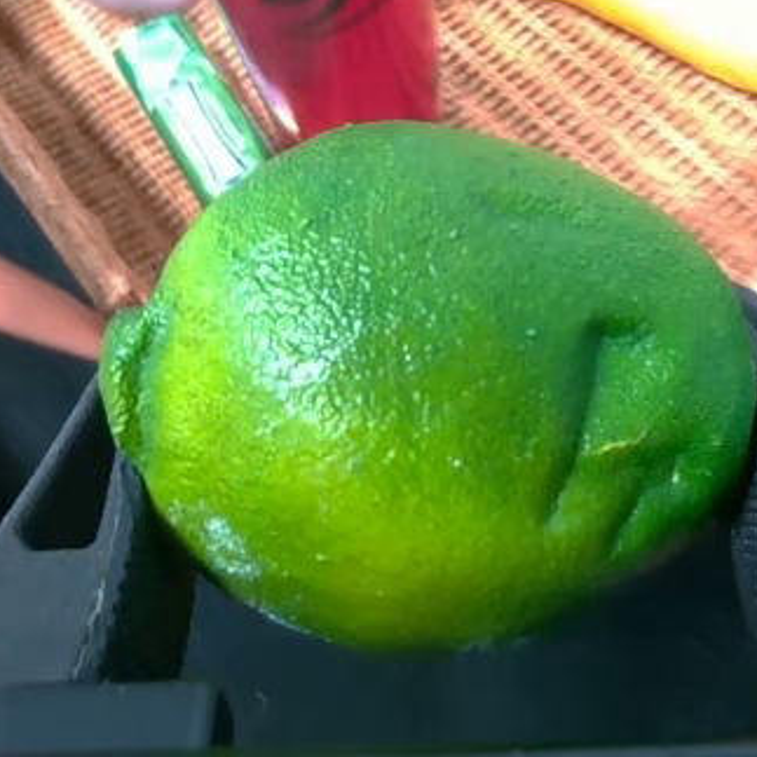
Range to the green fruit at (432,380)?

Estimated at 0.068 meters.

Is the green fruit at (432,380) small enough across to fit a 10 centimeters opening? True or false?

True.

